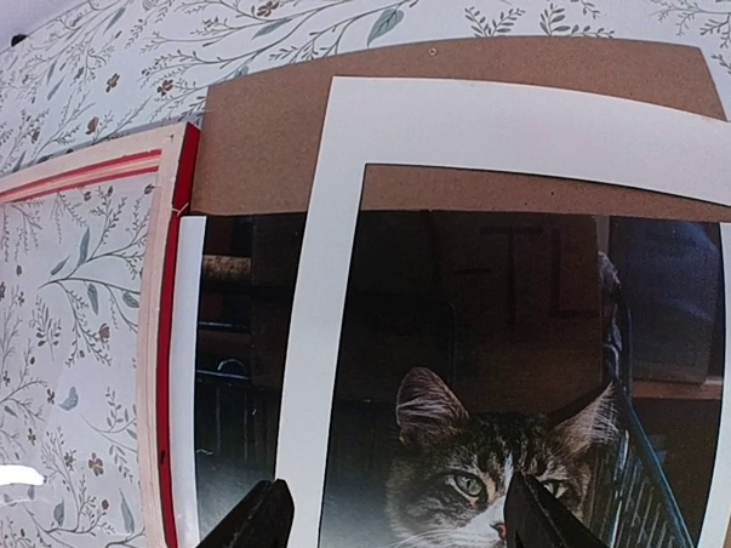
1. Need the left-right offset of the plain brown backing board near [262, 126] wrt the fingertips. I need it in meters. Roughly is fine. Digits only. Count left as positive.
0.07
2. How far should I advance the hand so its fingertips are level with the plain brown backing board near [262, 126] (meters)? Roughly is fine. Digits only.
0.17
